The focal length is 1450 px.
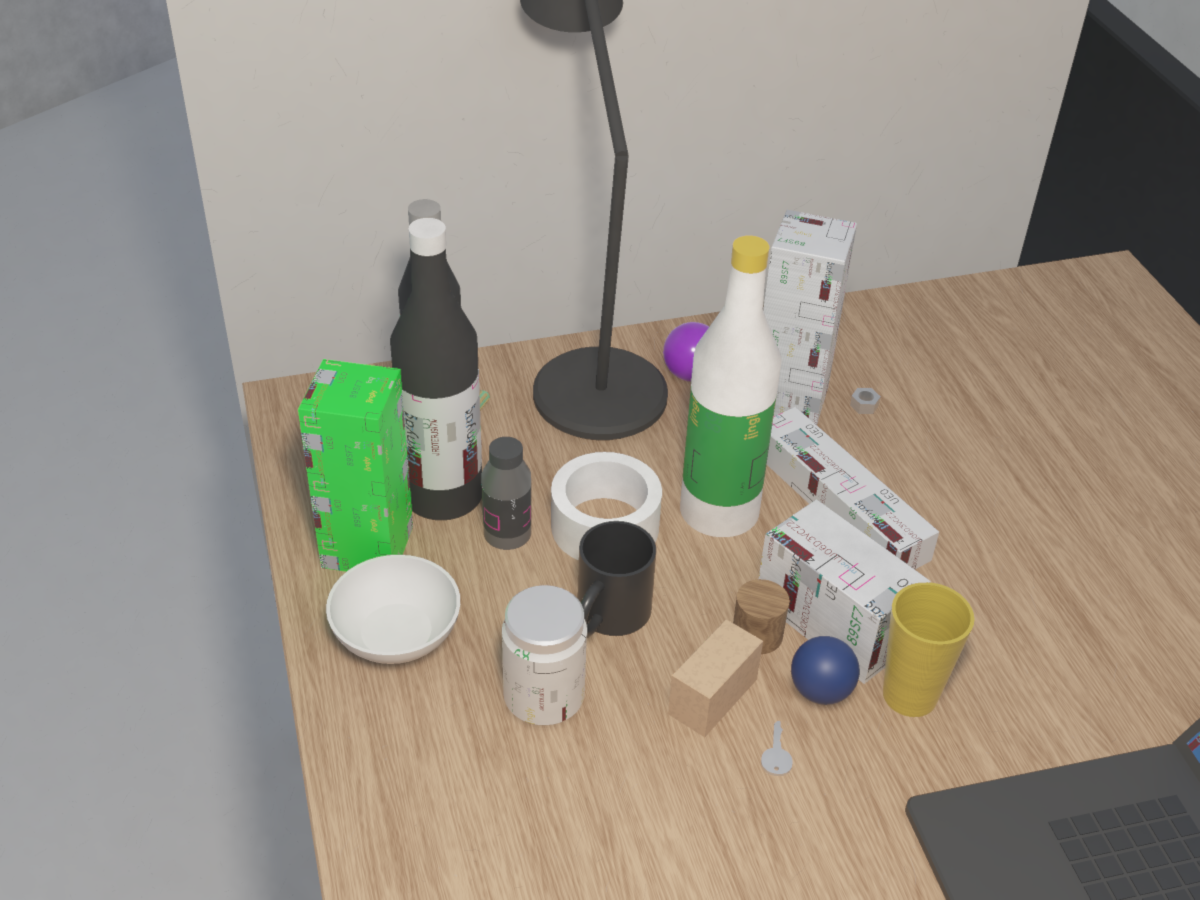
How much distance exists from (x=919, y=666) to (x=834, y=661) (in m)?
0.068

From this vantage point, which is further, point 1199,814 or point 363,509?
point 363,509

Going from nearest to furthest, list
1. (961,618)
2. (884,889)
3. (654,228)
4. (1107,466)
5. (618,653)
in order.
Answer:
1. (884,889)
2. (961,618)
3. (618,653)
4. (1107,466)
5. (654,228)

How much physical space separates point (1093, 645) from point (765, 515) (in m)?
0.315

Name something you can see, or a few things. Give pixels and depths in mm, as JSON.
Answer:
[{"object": "ball", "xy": [825, 670], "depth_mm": 1177}, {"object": "bottle", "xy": [732, 404], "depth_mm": 1245}]

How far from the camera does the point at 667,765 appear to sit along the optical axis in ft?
3.819

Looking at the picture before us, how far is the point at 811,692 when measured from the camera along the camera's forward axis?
1.186 metres

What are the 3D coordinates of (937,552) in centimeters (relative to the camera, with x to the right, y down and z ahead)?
(31.4, 9.5, 134.8)

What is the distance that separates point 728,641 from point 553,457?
318mm

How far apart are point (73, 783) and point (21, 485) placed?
69.9cm

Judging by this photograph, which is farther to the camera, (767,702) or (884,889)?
(767,702)

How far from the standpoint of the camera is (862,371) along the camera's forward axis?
1543 mm

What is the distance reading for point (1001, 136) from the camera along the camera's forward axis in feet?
6.044

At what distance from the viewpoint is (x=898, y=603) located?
1.170 m

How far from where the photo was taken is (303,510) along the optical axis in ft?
4.477

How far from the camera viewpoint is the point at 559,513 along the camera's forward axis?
4.300 ft

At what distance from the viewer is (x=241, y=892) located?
6.816 ft

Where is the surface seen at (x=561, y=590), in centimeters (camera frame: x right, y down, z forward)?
(-3.1, 11.2, 115.9)
